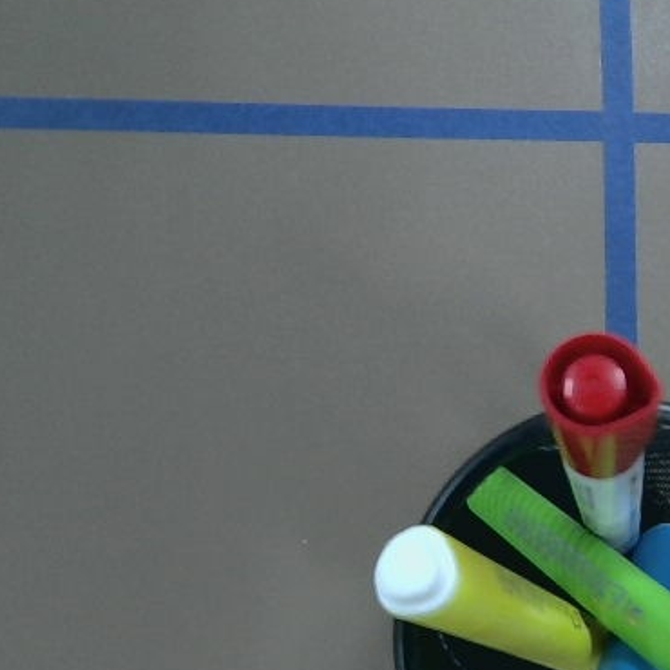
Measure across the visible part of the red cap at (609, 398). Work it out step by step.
Real span ≈ 1.6 cm
Endpoints: (551, 423), (657, 379)
Span in the image = √((657 - 551)² + (423 - 379)²) = 115 px
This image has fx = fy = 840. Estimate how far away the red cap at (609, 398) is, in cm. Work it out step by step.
Distance = focal length · real span / span in the image = 840 · 1.6 / 115 = 11.7 cm
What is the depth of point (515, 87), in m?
0.266
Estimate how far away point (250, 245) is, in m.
0.259
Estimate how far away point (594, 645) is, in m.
0.187
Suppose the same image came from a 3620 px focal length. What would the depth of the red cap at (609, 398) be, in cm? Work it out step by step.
Distance = focal length · real span / span in the image = 3620 · 1.6 / 115 = 50.4 cm
